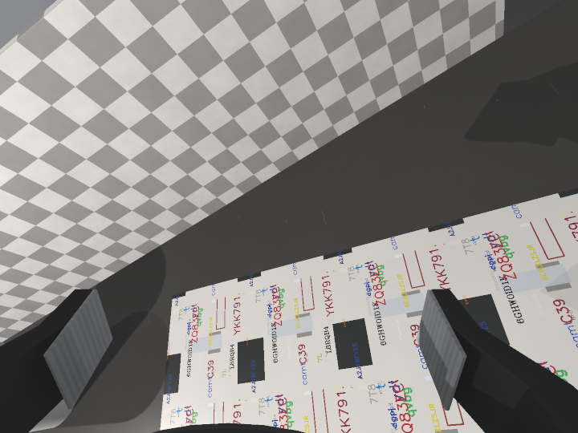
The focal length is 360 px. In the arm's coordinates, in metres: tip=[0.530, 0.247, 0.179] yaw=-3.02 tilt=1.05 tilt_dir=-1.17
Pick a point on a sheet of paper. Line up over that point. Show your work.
Sheet of paper: pixel (365, 323)
Where the gripper would land if it went straight down: (361, 356)
Error right in the picture: about 0.005 m
Error up in the picture: about 0.018 m
Picture right, in the arm's axes = (cos(yaw), sin(yaw)) = (cos(-3.02), sin(-3.02)) = (-0.993, -0.121)
Picture up, in the arm's axes = (-sin(yaw), cos(yaw)) = (0.121, -0.993)
Move = error right * picture right + error up * picture up = 0.005 * (-0.993, -0.121) + 0.018 * (0.121, -0.993) = (-0.003, -0.018) m
Target = tip + move = (0.530, 0.247) + (-0.003, -0.018) = (0.527, 0.229) m
Length of the move = sqrt((-0.003)^2 + (-0.018)^2) = 0.018 m
Lined up before moving (within 0.02 m)? 0.018 < 0.02, so yes
